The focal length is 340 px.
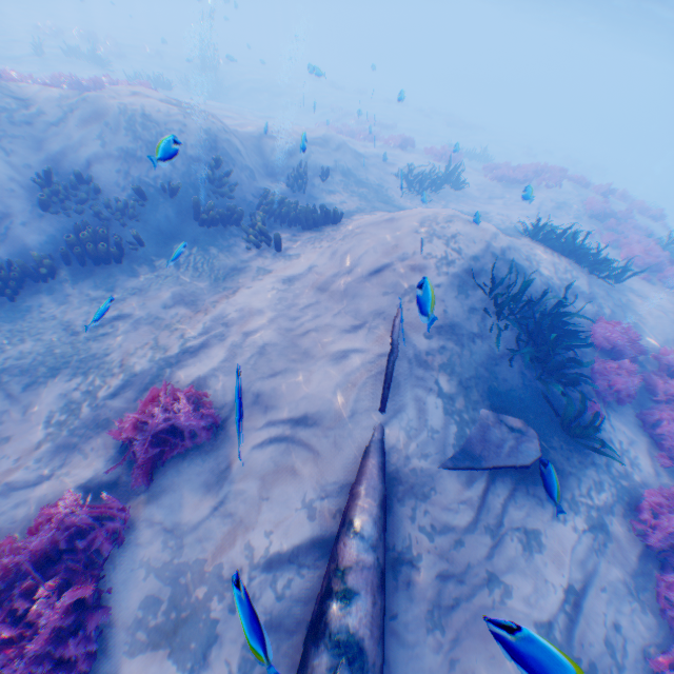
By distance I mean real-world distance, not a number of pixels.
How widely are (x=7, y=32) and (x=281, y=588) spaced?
1519 inches

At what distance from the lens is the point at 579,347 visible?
7.45 meters

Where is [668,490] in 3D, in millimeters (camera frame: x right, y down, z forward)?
(5985, 2769, 6090)

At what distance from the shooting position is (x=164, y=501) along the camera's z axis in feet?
16.0

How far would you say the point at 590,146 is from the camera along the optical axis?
60.8 m

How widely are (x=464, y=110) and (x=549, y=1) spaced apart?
18.6 m

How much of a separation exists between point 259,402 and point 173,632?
9.98ft

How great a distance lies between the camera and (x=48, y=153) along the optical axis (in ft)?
27.1

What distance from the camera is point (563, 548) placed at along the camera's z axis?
5.25m

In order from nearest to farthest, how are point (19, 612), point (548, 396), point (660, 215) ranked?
point (19, 612) < point (548, 396) < point (660, 215)

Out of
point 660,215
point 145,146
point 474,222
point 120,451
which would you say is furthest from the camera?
point 660,215

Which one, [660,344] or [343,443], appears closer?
[343,443]

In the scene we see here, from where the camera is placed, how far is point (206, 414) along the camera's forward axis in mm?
5426

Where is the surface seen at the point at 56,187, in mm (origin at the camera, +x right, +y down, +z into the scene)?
(-6441, -3420, 7734)

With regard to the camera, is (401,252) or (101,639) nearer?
(101,639)

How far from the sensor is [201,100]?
2283cm

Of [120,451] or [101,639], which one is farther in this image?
[120,451]

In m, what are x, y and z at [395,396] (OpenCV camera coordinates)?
(1.01, 1.03, 5.81)

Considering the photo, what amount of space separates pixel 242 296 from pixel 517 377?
6034mm

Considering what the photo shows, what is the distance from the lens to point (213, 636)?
4.14 meters

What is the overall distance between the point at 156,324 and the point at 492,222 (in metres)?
12.9

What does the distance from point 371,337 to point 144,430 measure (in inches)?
162

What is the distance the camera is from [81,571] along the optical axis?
164 inches
